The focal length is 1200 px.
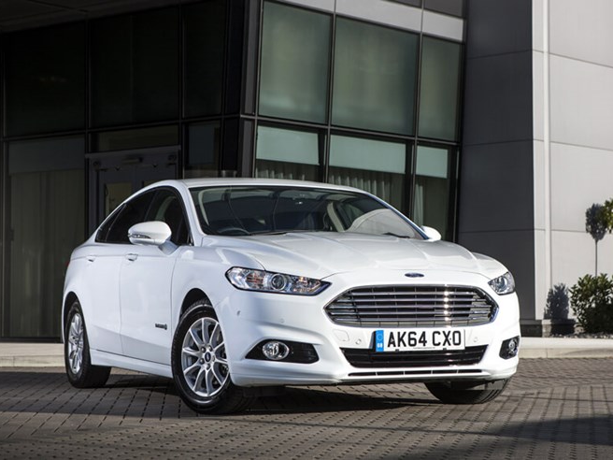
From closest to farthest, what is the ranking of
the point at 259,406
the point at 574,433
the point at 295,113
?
the point at 574,433
the point at 259,406
the point at 295,113

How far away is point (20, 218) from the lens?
19.8 m

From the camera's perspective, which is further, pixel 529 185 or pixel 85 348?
pixel 529 185

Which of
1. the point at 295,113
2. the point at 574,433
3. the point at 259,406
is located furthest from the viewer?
the point at 295,113

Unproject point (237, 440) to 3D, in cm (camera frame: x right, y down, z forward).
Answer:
(-38, 118, 674)

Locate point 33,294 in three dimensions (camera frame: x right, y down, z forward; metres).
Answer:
(-4.43, 1.04, 19.60)

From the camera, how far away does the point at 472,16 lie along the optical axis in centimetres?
2096

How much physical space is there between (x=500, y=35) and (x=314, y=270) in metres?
13.9

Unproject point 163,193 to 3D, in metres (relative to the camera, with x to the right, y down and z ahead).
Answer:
(-1.13, -0.29, 9.59)

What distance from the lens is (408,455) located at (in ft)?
20.2

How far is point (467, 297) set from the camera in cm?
796

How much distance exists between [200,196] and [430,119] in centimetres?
1193

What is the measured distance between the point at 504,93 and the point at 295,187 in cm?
1179

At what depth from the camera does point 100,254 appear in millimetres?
9837

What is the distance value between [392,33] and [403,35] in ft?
0.81

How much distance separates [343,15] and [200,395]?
1171 centimetres

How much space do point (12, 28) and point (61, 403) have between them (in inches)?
465

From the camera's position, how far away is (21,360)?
44.6 ft

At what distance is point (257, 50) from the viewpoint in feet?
56.5

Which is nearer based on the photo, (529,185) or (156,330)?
(156,330)

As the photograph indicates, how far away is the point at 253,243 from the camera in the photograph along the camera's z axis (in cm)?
799

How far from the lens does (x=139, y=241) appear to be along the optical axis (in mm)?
8689
